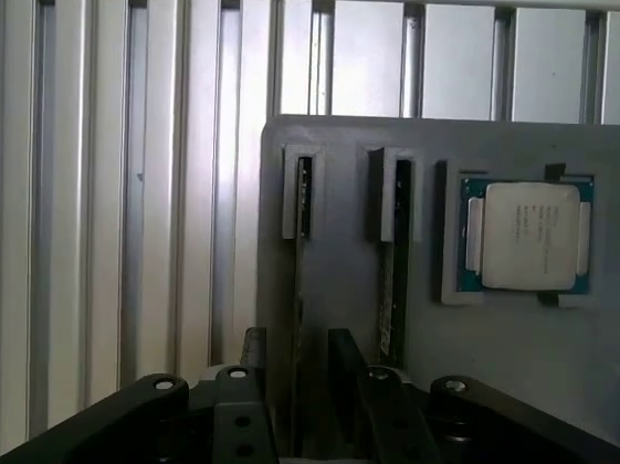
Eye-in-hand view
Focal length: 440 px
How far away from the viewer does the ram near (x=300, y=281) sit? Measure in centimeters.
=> around 18.0 cm
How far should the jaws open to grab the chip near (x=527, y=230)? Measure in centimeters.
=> around 5.0 cm
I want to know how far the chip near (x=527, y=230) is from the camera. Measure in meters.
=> around 0.168 m
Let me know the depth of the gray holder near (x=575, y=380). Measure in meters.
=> around 0.184 m
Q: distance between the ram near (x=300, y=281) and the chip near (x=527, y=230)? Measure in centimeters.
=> around 9.1 cm
